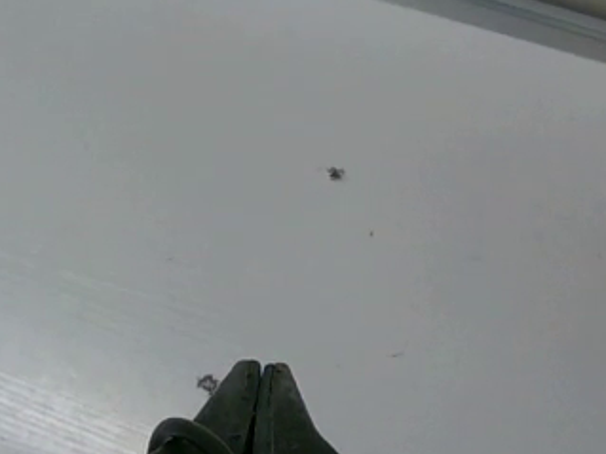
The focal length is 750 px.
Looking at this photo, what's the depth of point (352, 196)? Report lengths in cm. It's roughly 51.0 centimeters from the lens.
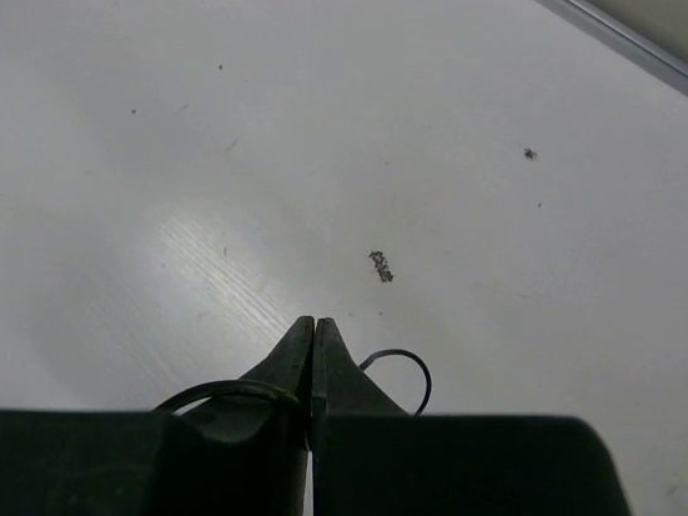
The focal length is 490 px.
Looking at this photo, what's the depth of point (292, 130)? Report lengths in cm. It's roughly 44.5 centimeters from the lens.
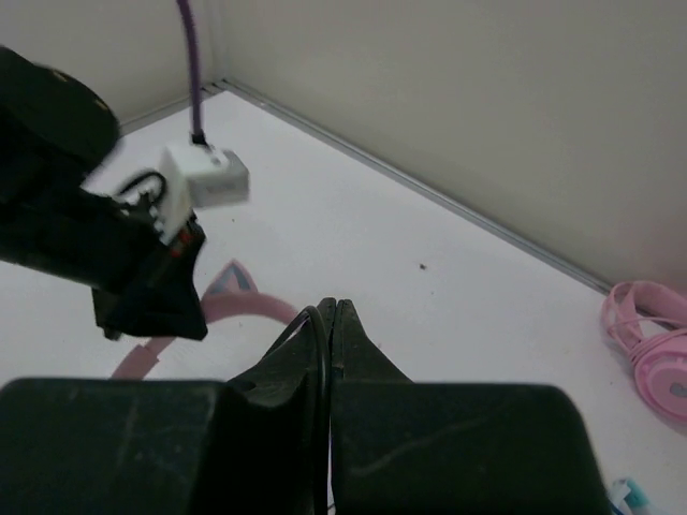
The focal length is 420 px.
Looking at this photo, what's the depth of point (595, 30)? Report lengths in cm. It's roughly 49.0 centimeters from the lens.
